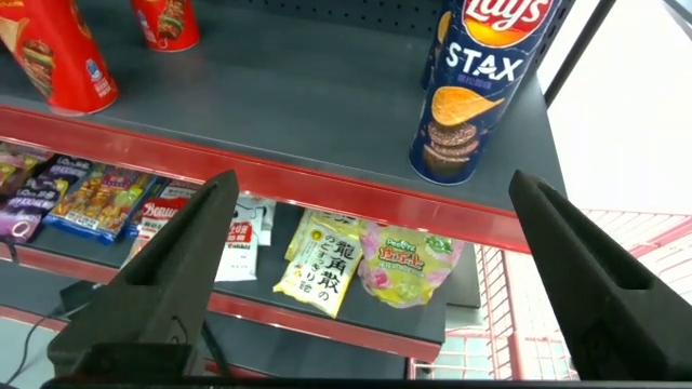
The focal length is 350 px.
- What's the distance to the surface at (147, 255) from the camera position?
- ~83 mm
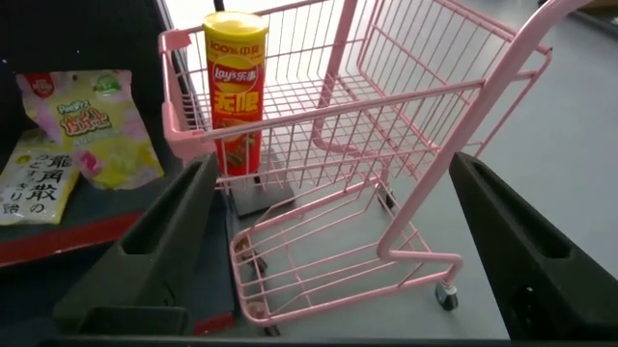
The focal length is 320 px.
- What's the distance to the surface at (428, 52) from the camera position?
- ~2038 mm
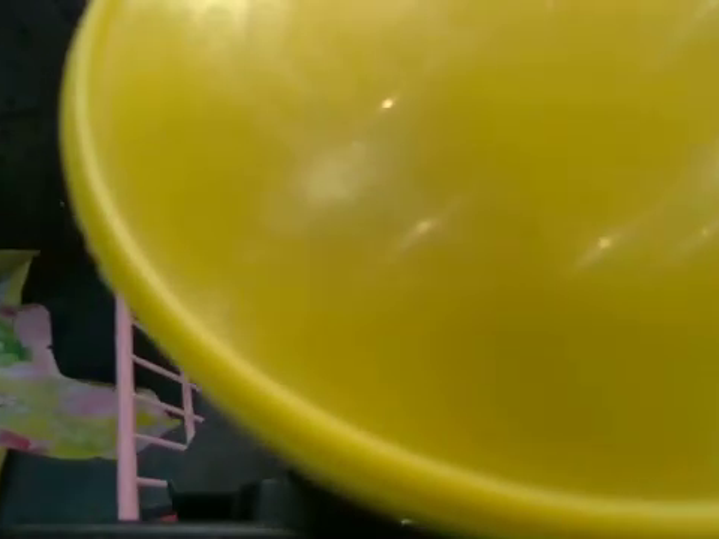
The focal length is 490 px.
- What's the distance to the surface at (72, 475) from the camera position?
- ~439 mm
